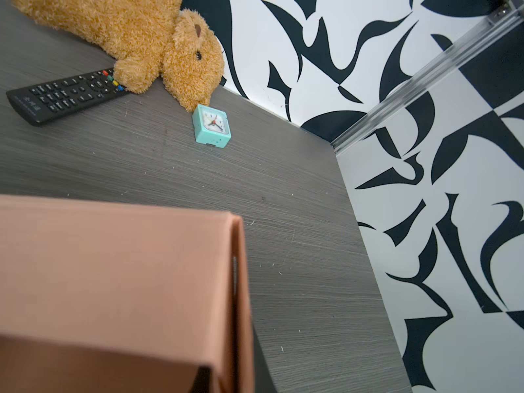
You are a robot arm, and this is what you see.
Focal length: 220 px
Question: Which horizontal direction in the frame leads the black remote control to the small teal square alarm clock?
Answer: right

Question: Versus the small teal square alarm clock, is the black remote control closer or farther in camera depth?
Answer: closer

